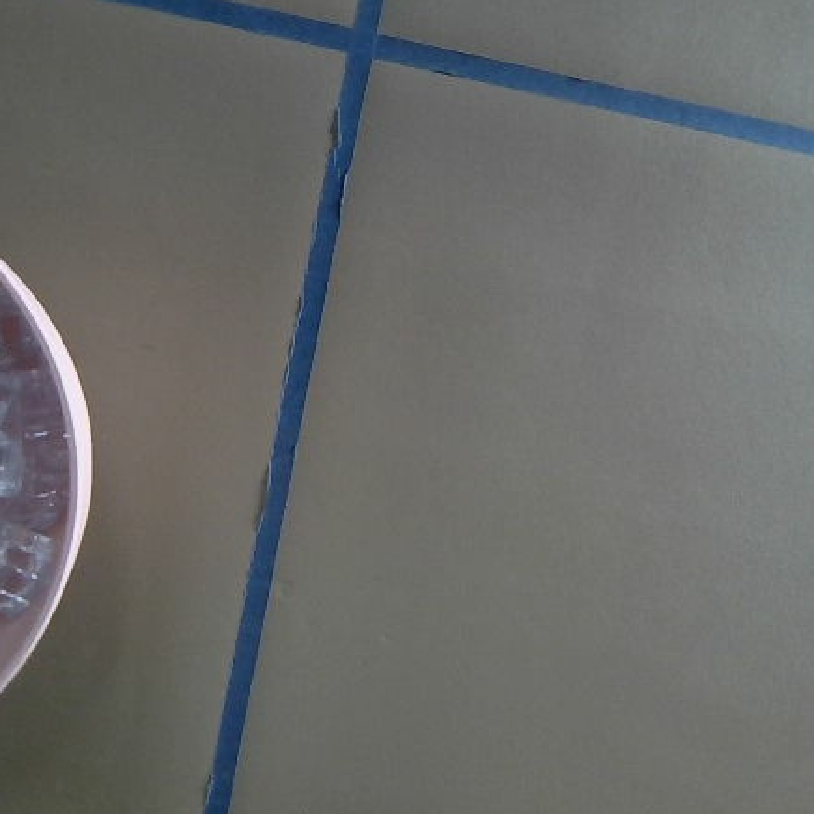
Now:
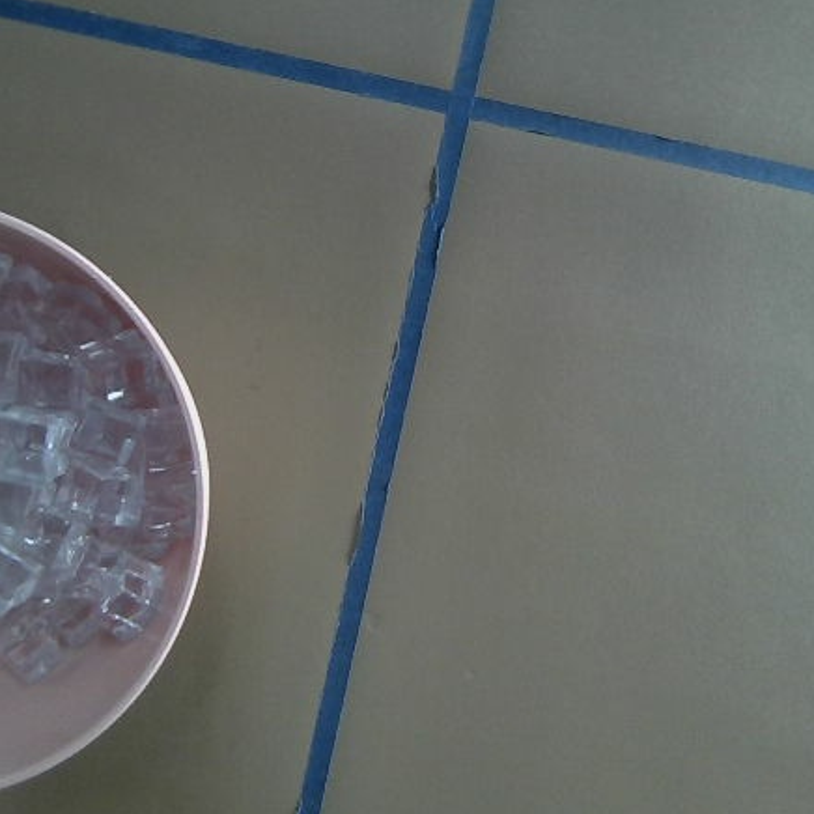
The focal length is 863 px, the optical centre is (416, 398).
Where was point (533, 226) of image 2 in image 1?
[441, 173]
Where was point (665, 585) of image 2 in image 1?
[583, 542]
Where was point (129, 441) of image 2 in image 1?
[3, 405]
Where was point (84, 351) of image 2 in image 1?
out of view
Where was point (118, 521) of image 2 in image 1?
out of view
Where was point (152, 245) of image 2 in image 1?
[34, 196]
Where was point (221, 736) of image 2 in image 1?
[127, 711]
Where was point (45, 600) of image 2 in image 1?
out of view
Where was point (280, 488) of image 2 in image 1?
[182, 452]
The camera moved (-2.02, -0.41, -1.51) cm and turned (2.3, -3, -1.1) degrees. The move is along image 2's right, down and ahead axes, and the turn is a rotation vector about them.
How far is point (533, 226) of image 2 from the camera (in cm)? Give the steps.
Match in image 1: (441, 173)
Lens distortion: small
Corrected for the turn = (441, 173) rotated by (-2.3, 3, 1.1) degrees = (490, 210)
Disparity in x = 490 - 533 = -43 px
Pixels from centre = 490 - 416 = 74 px
Depth = (focal length * move right - pixels from centre * move ahead) / disparity = (863 * (-2.02) - 74 * (-1.51)) / (-43) = (-1743.26 - (-111.74)) / (-43) = -1631.52 / (-43) = 37.9 cm
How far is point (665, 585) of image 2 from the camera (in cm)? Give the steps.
Match in image 1: (583, 542)
Lens distortion: small
Corrected for the turn = (583, 542) rotated by (-2.3, 3, 1.1) degrees = (629, 583)
Disparity in x = 629 - 665 = -36 px
Pixels from centre = 629 - 416 = 213 px
Depth = (focal length * move right - pixels from centre * move ahead) / disparity = (863 * (-2.02) - 213 * (-1.51)) / (-36) = (-1743.26 - (-321.63)) / (-36) = -1421.63 / (-36) = 39.5 cm
